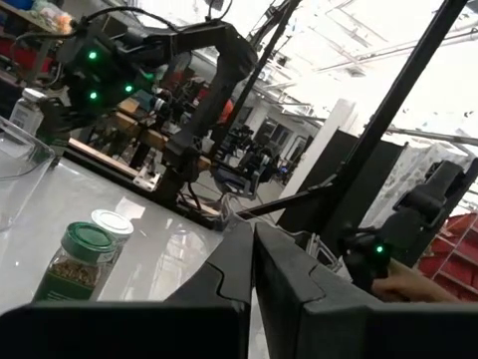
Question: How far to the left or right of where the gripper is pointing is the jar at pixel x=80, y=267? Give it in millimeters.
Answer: 130 to the left

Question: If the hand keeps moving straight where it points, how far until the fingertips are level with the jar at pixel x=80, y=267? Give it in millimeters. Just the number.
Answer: 127

